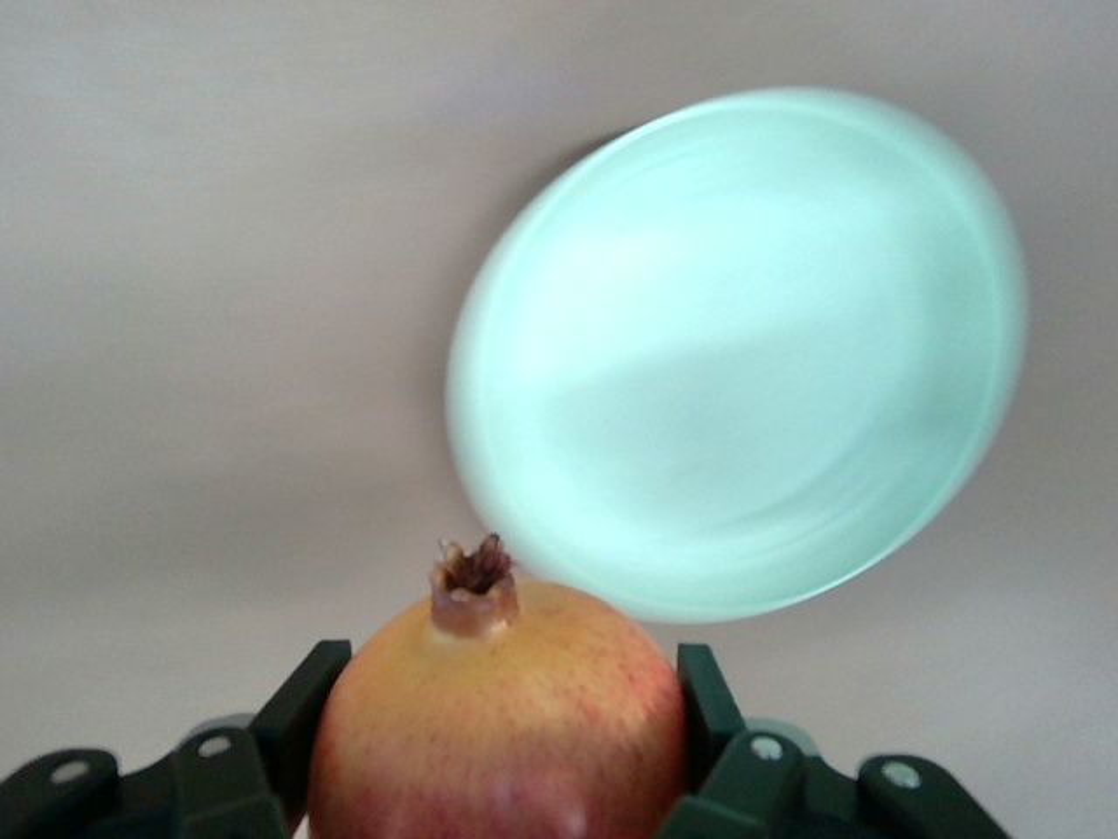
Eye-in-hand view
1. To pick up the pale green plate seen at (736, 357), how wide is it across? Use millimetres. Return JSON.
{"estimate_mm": 252}
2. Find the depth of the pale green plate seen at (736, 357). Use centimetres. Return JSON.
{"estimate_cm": 28.7}
